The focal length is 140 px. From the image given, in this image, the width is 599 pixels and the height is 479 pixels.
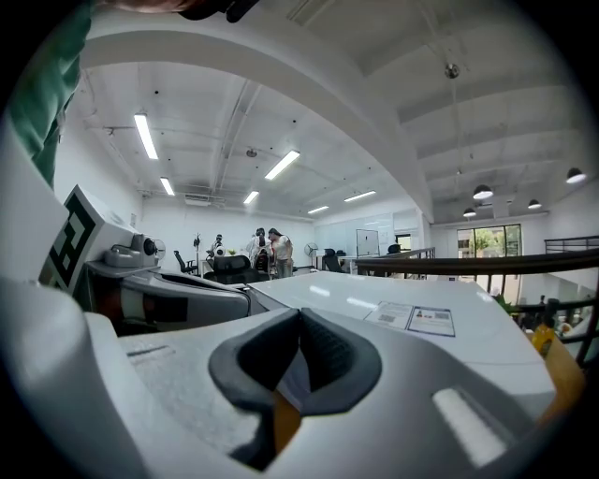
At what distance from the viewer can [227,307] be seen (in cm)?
11.3

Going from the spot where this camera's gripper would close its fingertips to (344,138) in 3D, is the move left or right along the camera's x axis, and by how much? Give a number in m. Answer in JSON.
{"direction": "right", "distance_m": 0.964}

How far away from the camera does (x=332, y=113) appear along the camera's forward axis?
3.093ft

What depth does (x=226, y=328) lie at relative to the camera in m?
0.064

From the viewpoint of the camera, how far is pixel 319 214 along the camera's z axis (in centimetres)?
543.0

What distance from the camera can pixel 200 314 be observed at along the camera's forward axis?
3.82 inches

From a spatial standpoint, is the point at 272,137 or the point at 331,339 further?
the point at 272,137

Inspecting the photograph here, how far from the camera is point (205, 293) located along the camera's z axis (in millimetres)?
103

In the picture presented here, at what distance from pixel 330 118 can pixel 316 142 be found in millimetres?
2011

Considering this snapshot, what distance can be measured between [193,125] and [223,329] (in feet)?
10.655

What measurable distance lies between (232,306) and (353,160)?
397.1 centimetres

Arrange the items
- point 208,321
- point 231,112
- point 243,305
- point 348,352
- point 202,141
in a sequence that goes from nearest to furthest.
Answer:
point 348,352
point 208,321
point 243,305
point 231,112
point 202,141

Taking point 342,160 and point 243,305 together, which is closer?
point 243,305

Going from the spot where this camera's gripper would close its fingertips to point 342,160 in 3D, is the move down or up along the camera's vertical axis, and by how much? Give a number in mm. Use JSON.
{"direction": "up", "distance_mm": 2005}

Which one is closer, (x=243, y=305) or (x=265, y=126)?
(x=243, y=305)

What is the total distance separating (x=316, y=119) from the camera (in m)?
2.137

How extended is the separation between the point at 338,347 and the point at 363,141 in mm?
1737

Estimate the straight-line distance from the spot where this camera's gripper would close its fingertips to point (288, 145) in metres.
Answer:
3.394

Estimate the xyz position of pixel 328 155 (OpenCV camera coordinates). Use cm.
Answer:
(70.7, -198.2, 309.1)

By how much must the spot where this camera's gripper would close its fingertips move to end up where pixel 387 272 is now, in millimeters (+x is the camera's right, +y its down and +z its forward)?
(539, 158, 651)

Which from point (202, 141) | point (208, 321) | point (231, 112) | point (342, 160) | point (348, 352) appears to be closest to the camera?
point (348, 352)

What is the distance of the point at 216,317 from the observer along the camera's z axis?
0.106 meters

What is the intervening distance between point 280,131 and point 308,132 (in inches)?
21.99

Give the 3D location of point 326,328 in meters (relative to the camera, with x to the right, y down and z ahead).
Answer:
(0.016, 0.054, 0.074)

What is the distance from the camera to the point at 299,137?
2.555 m

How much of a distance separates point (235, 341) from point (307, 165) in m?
3.872

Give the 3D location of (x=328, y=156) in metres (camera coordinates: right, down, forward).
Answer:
(0.689, -1.974, 3.122)
